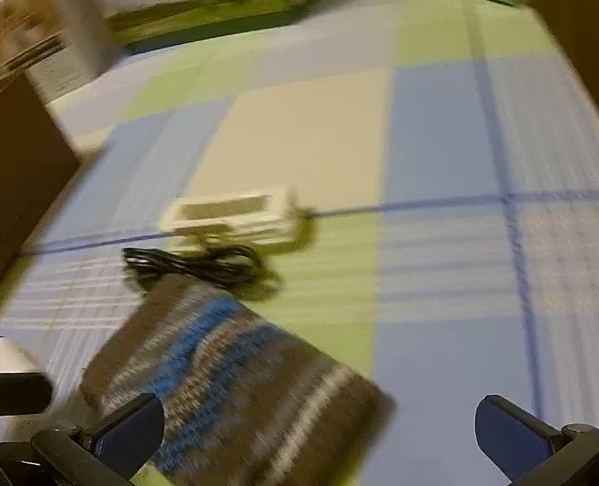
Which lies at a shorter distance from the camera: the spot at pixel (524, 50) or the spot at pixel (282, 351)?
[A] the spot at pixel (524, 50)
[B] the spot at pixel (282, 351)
B
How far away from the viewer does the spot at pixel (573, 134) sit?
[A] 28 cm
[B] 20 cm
A
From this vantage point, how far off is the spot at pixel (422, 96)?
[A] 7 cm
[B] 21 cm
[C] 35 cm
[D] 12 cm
C
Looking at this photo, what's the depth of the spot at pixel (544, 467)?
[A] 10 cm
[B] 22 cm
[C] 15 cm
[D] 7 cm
D
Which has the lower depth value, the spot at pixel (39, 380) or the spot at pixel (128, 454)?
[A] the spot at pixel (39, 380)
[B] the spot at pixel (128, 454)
B
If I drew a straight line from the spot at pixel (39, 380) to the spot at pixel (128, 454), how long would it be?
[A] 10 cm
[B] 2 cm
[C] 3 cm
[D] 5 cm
A
